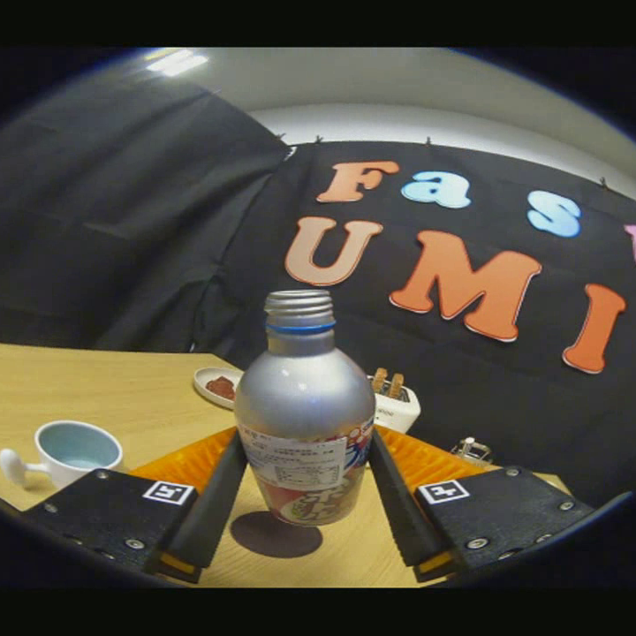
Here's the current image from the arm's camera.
<question>Hit the cup from its right side, as seen in the image: would it move toward the picture's middle?</question>
<answer>No</answer>
<question>If the arm picks up the bottle at 306,396 and sets it down on the cup, is its sideways motion in the image rightward?</question>
<answer>No</answer>
<question>I want a half-size crop that excludes the part of the dish at 208,374. Which half do I discard, left or right?</question>
<answer>Left</answer>
